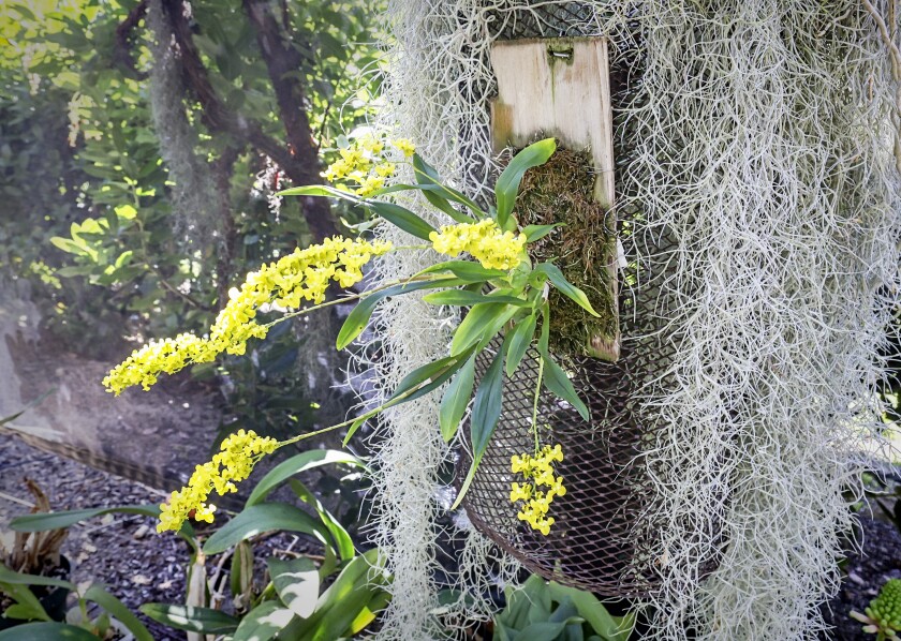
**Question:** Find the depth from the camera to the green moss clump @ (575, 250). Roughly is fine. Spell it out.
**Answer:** eighty-eight centimetres

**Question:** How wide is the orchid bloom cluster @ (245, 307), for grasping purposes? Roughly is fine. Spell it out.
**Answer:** four centimetres

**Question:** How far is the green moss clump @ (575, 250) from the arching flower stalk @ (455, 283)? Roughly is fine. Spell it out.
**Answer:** twelve centimetres

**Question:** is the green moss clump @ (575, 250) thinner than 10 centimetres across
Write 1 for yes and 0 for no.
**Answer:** 1

